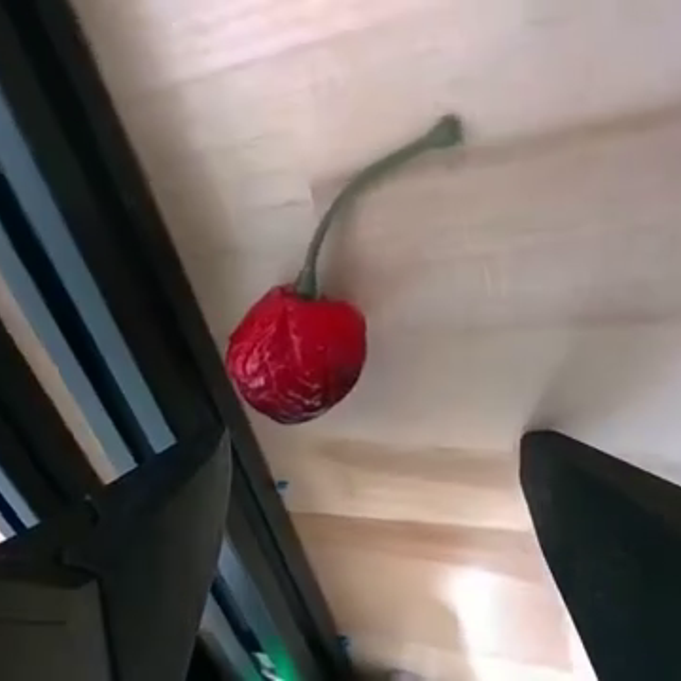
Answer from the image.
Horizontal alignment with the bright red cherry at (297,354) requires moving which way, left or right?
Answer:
left
